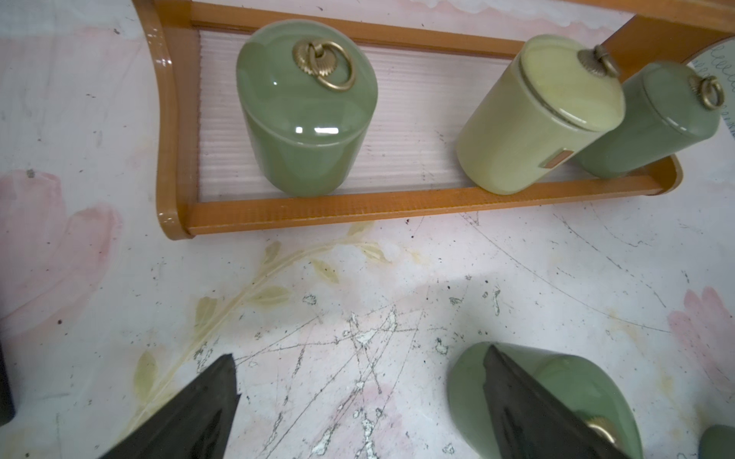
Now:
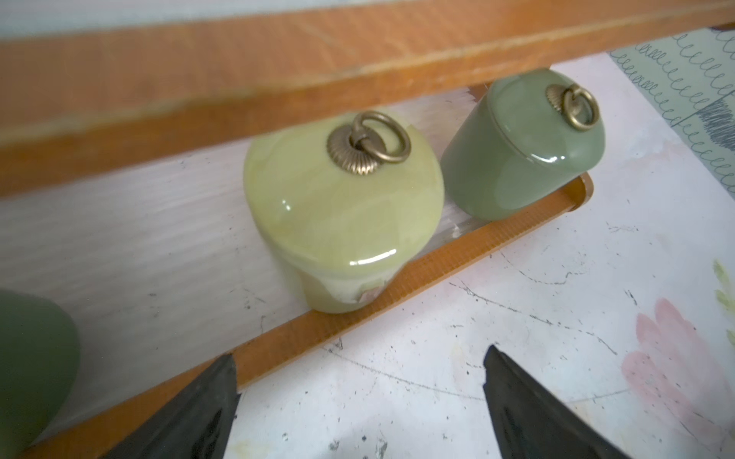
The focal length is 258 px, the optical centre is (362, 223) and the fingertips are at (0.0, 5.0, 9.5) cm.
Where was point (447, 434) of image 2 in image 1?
[538, 302]
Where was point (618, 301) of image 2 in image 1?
[674, 275]
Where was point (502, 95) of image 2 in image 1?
[651, 74]
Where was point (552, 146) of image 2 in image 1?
[683, 116]
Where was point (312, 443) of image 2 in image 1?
[455, 270]
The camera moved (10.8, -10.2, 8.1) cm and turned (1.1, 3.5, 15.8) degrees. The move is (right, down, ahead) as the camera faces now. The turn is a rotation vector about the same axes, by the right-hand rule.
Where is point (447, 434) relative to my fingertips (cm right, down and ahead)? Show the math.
Match in image 1: (538, 302)
Lens distortion: small
With the camera's turn undone = (538, 302) rotated by (-1.1, -3.5, -15.8) degrees = (531, 257)
Parallax in y = 257 − 434 = -177 px
Pixels from centre = 257 − 223 = 34 px
Depth = (focal length × move down − pixels from centre × move ahead) ÷ parallax = (258 × (-10.2) − 34 × 8.1) ÷ (-177) = (-2631.6 − 275.4) ÷ (-177) = -2907 ÷ (-177) = 16.4 cm
Right of the camera ≈ 5.4 cm
Down from the camera ≈ 12.6 cm
From the fingertips = (right, down, depth) − fingertips = (5.4, 12.6, 16.4) − (0.0, 5.0, 9.5) = (5.4, 7.6, 6.9) cm
Would the fingertips close on that exact spot? no
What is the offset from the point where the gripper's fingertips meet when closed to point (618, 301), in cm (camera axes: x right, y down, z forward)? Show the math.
Match in image 1: (674, 275)
Lens distortion: small
With the camera's turn undone = (674, 275) rotated by (-1.1, -3.5, -15.8) degrees = (641, 197)
Parallax in y = 197 − 301 = -104 px
Pixels from centre = 197 − 223 = -26 px
Depth = (focal length × move down − pixels from centre × move ahead) ÷ parallax = (258 × (-10.2) − (-26) × 8.1) ÷ (-104) = (-2631.6 − (-210.6)) ÷ (-104) = -2421 ÷ (-104) = 23.3 cm
Right of the camera ≈ 23.2 cm
Down from the camera ≈ 6.7 cm
From the fingertips = (right, down, depth) − fingertips = (23.2, 6.7, 23.3) − (0.0, 5.0, 9.5) = (23.2, 1.7, 13.8) cm
Would the fingertips close on that exact spot? no
